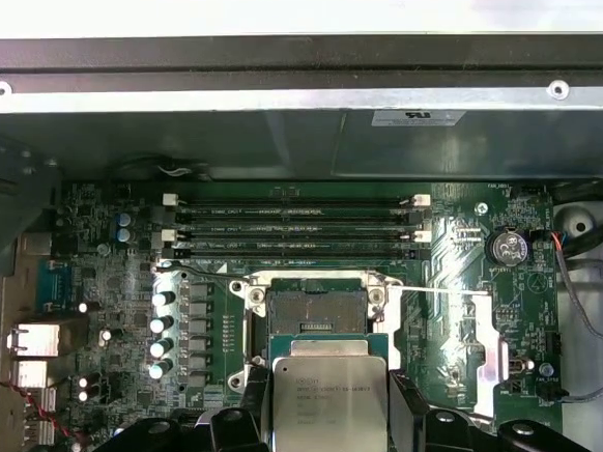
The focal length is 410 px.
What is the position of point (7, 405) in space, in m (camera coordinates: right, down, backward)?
(-0.154, 0.095, -0.216)

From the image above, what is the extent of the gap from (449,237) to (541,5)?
0.575ft

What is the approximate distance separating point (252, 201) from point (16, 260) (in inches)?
5.19

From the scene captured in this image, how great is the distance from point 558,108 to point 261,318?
0.187 m

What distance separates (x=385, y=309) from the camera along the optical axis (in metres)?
0.235

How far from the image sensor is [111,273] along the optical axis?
0.814 ft

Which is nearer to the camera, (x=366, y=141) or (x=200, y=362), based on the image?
(x=366, y=141)

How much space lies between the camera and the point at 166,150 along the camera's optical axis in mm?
194

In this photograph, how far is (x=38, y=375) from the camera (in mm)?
218

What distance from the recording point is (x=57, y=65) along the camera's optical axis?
0.101 meters

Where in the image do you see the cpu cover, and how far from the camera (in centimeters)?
(489, 356), 19.0 centimeters

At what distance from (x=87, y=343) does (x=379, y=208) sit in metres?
0.192

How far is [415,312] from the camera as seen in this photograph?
9.49 inches

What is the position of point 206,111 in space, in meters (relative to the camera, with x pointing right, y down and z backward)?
(-0.023, -0.028, -0.101)

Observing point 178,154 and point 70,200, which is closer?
point 178,154

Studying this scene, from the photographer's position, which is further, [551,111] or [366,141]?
[366,141]

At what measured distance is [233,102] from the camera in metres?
0.100

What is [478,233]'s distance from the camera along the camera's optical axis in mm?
244
